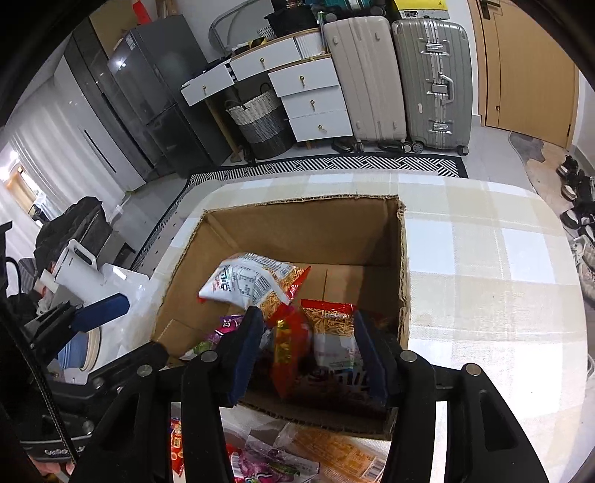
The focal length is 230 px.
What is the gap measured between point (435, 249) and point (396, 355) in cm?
23.2

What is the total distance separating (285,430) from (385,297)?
18.4 cm

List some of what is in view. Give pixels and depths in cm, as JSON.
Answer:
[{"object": "red packet", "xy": [286, 349], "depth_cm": 18.4}]

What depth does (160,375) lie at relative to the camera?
0.202 ft

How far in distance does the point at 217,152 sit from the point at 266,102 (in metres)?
0.808

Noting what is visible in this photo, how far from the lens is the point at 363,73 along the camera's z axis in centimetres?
101.0

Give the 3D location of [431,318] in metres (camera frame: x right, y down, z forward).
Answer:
(0.134, 0.066, 0.217)

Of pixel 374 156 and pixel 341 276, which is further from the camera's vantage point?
pixel 374 156

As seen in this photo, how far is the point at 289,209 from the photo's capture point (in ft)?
0.726

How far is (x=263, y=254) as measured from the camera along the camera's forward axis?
0.300m

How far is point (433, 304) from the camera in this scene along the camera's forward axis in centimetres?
22.5

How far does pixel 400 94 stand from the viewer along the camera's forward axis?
3.425 feet

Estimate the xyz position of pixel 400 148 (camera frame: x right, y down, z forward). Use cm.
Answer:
(62.1, -73.9, 133.3)

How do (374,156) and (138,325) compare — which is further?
(374,156)

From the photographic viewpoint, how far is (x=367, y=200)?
186 millimetres

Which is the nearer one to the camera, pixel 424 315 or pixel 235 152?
pixel 424 315

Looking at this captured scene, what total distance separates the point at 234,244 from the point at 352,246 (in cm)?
15.2

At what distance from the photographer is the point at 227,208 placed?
0.243 metres
